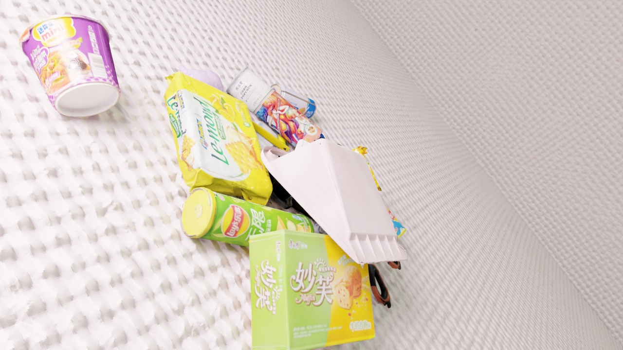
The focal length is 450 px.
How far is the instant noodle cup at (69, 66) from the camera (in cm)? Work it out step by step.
Edge pixels: (71, 15), (71, 117)
True span across the view ≈ 13.6 cm
Span in pixels = 117 − 15 = 102 px
Distance = focal length × true span ÷ span in pixels = 450 × 13.6 ÷ 102 = 60.0 cm
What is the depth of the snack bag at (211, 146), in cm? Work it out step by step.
Edge pixels: (167, 77), (266, 204)
True span across the view ≈ 27.1 cm
Span in pixels = √((266 − 167)² + (204 − 77)²) = 161 px
Distance = focal length × true span ÷ span in pixels = 450 × 27.1 ÷ 161 = 75.7 cm
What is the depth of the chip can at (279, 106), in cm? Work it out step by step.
Edge pixels: (234, 78), (313, 141)
True span across the view ≈ 21.7 cm
Span in pixels = √((313 − 234)² + (141 − 78)²) = 101 px
Distance = focal length × true span ÷ span in pixels = 450 × 21.7 ÷ 101 = 96.7 cm
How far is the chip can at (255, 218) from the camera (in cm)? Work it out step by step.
Edge pixels: (188, 197), (314, 231)
True span across the view ≈ 20.1 cm
Span in pixels = √((314 − 188)² + (231 − 197)²) = 131 px
Distance = focal length × true span ÷ span in pixels = 450 × 20.1 ÷ 131 = 69.0 cm
